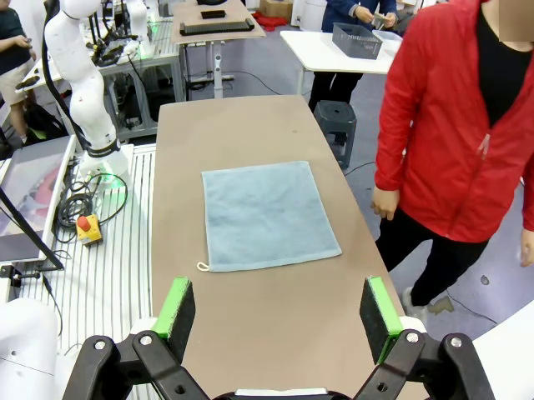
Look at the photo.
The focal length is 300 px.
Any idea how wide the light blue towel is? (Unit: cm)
Something like 33.4 centimetres.
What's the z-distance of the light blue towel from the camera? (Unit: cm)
It's about 83.4 centimetres away.
